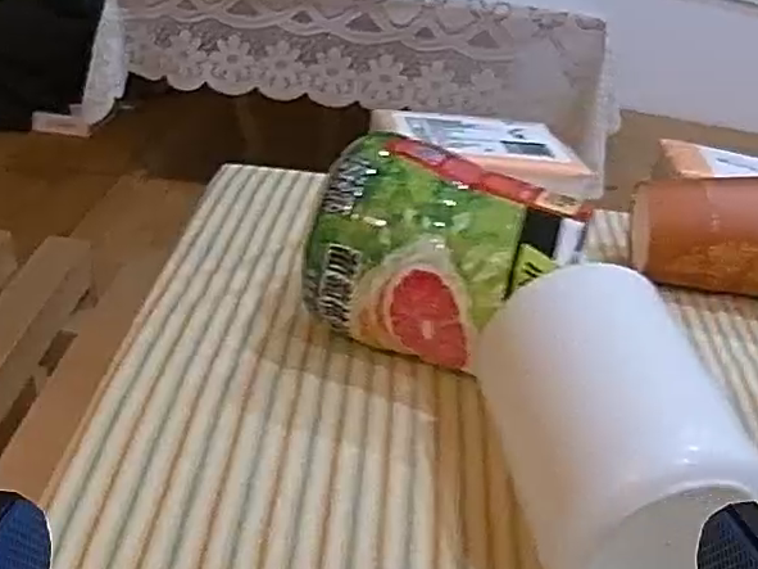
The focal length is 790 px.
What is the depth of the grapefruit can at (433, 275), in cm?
30.7
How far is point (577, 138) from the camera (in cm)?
110.3
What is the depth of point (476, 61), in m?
1.075
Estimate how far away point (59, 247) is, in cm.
43.1
